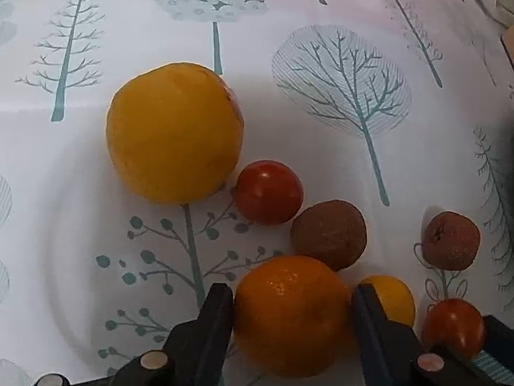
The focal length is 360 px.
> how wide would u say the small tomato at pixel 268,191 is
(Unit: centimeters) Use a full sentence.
A grasp on the small tomato at pixel 268,191 requires a jaw opening of about 2.9 cm.
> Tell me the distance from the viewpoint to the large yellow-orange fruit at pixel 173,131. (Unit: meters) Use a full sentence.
The z-distance from the camera to the large yellow-orange fruit at pixel 173,131 is 0.110 m.
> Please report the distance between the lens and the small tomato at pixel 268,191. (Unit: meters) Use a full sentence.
Looking through the camera, the small tomato at pixel 268,191 is about 0.140 m away.
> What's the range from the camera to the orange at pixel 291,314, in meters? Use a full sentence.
Measured from the camera, the orange at pixel 291,314 is 0.110 m away.
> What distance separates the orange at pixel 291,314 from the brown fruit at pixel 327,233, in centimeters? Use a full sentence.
The estimated distance from the brown fruit at pixel 327,233 to the orange at pixel 291,314 is 3.8 cm.
